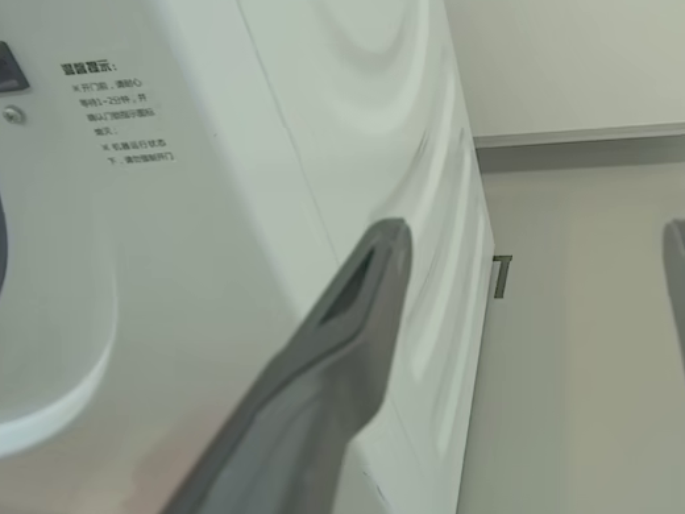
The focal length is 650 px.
Tell which is farther away: the point at (161, 396) or the point at (423, 378).
point at (423, 378)

Determine whether the point at (411, 372) is positioned at a distance of less than 90 centimetres from the camera. Write 1 for yes and 0 for no.
1

In this picture, how far from the camera is the point at (67, 406)? Give it in cm. Just the number.
45

